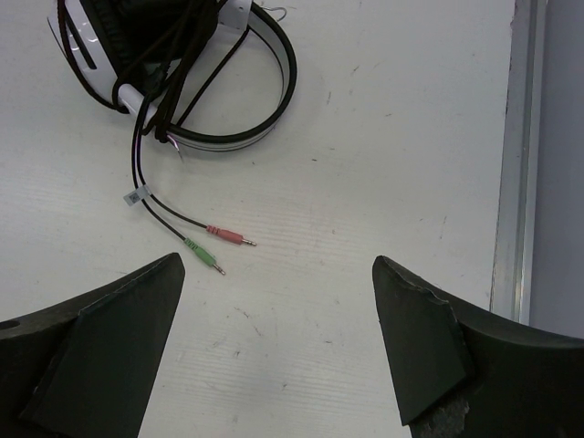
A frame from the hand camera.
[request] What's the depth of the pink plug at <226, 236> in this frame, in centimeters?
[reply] Looks like 33.6 centimeters.
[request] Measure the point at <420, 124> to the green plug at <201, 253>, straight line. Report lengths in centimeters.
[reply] Around 25.5 centimeters.
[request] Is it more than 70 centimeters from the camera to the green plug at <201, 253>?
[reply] Nope.
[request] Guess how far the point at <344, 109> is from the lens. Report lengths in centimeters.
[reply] 36.6 centimeters from the camera.
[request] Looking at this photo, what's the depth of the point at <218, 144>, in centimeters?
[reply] It's about 35.0 centimeters away.
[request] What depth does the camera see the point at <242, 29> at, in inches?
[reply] I'd say 14.1 inches.
